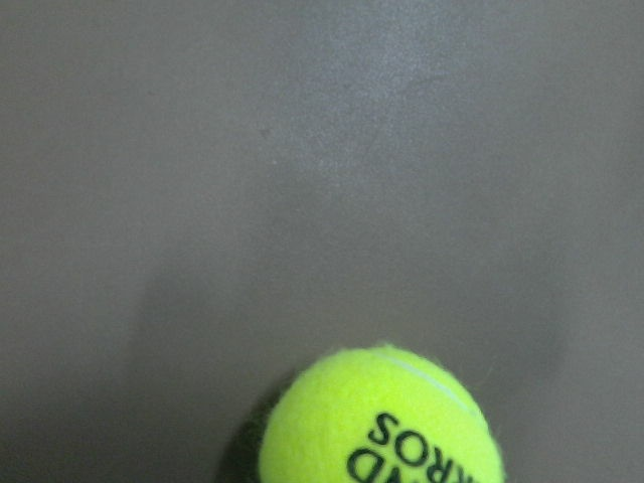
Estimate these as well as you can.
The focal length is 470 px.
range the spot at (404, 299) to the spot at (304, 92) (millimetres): 84
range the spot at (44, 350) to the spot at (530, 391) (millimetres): 175
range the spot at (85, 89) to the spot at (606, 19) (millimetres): 203
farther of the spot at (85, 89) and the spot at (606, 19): spot at (606, 19)
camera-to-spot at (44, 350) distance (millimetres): 153
